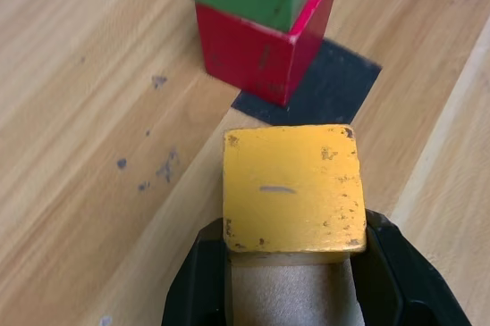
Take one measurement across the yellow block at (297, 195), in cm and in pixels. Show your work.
Physical size ≈ 4.3 cm
Edge pixels: (223, 198), (362, 193)
Size in pixels = sqrt((362 - 223)^2 + (198 - 193)^2) = 139 px
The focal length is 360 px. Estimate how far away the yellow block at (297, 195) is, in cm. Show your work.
Depth = focal length * physical size / size in pixels = 360 * 4.3 / 139 = 11.1 cm
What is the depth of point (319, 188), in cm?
10.9
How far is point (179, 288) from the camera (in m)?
0.092
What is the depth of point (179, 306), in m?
0.087
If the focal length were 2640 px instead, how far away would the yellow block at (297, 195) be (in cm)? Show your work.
Depth = focal length * physical size / size in pixels = 2640 * 4.3 / 139 = 81.7 cm
